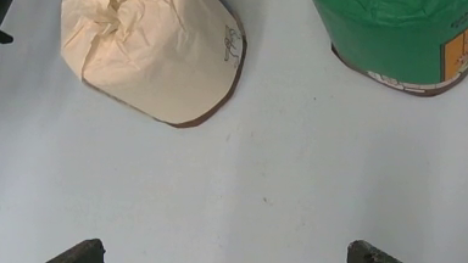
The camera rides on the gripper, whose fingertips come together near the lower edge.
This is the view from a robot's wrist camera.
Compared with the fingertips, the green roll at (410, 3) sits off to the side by 9.2 cm to the right.
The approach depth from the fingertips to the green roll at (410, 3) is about 14.3 cm.
